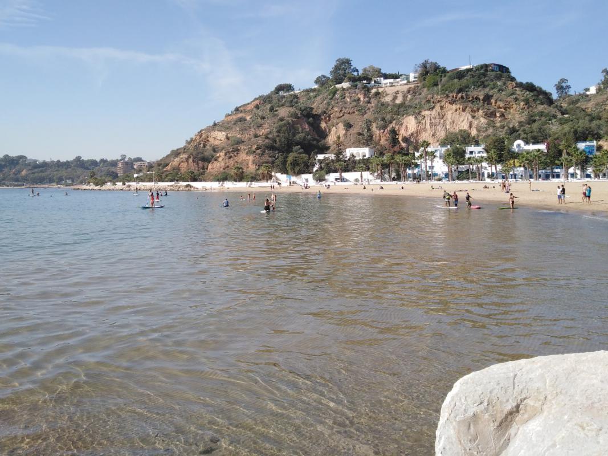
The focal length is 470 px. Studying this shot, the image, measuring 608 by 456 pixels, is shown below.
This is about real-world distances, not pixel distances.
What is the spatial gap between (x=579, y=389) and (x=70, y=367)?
239 inches

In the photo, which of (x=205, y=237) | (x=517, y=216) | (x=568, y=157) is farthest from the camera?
(x=568, y=157)

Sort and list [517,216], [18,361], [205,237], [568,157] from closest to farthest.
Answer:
[18,361] → [205,237] → [517,216] → [568,157]

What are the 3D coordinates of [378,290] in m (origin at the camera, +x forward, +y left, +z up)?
(10.63, -1.65, -1.40)

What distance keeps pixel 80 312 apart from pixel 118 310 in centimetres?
71

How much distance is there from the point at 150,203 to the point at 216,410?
2116 inches

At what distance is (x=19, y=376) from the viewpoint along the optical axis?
6.11 meters

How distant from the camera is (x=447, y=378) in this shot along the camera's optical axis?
234 inches

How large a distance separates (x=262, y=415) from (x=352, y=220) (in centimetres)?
2562

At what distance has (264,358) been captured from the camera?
22.1ft

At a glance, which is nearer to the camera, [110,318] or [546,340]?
[546,340]

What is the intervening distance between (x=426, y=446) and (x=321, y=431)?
1.02m

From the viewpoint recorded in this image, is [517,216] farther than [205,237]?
Yes

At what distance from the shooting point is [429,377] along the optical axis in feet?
19.8

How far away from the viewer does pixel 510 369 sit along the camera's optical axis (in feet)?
10.8

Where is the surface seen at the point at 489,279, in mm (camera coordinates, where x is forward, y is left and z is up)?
(11784, -4486, -1241)

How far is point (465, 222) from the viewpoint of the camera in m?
26.8

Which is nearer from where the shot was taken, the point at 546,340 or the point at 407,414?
the point at 407,414

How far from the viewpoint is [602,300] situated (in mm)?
9578

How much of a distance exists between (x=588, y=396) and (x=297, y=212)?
116 feet

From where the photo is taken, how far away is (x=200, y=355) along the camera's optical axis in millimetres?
6832

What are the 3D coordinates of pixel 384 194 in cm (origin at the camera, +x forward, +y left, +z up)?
(6858, -1151, 484)

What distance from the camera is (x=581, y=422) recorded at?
9.16 feet
